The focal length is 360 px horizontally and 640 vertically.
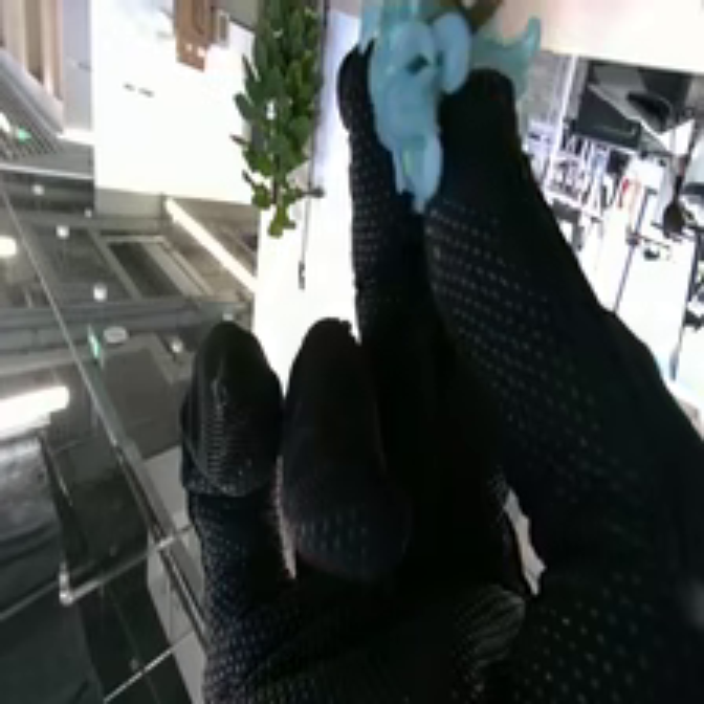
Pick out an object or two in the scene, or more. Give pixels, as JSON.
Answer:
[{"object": "pale-blue ruffled flower", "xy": [413, 99]}]

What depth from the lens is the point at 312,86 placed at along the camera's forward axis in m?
2.458

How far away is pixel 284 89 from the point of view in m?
2.471

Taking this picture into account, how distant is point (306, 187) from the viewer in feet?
9.043

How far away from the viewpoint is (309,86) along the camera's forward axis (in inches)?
96.58
